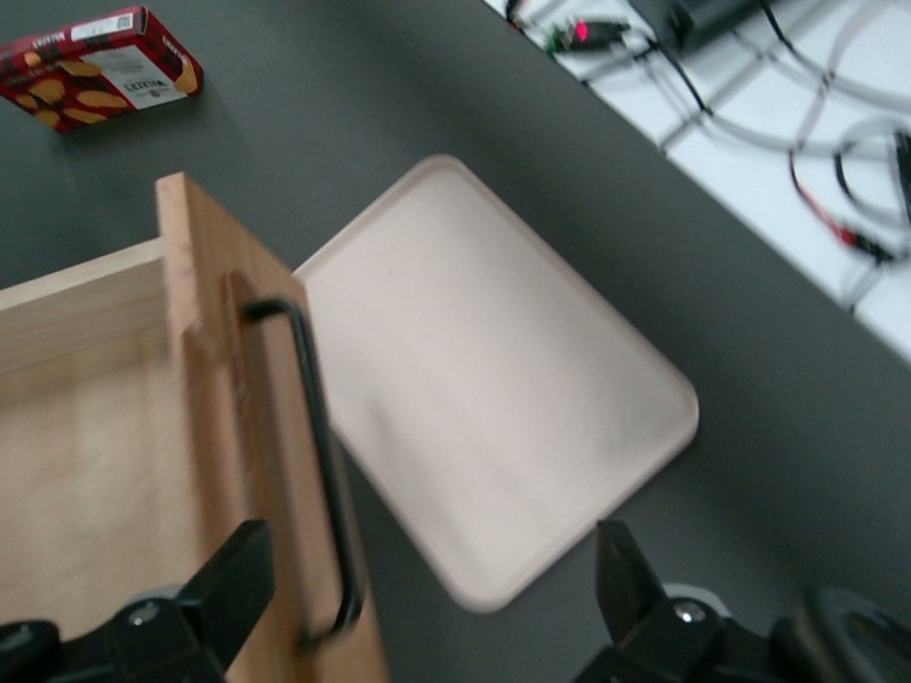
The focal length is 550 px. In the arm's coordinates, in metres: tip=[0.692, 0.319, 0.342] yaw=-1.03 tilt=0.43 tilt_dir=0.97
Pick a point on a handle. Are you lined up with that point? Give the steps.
Handle: at (316, 427)
Spot straight below the gripper: (528, 499)
Gap right in the picture ≈ -0.079 m
Gap up in the picture ≈ 0.041 m
Picture right, in the arm's axes = (cos(yaw), sin(yaw)) = (cos(-1.03), sin(-1.03)) = (0.515, -0.857)
Picture up, in the arm's axes = (-sin(yaw), cos(yaw)) = (0.857, 0.515)
Move = gap right · picture right + gap up · picture up = -0.079 · (0.515, -0.857) + 0.041 · (0.857, 0.515) = (-0.006, 0.089) m
New position = tip + move = (0.692, 0.319) + (-0.006, 0.089) = (0.686, 0.408) m
Length of the move = √((-0.006)² + 0.089²) = 0.089 m
Lined up (within 0.02 m)? 0.089 ≥ 0.02, so no
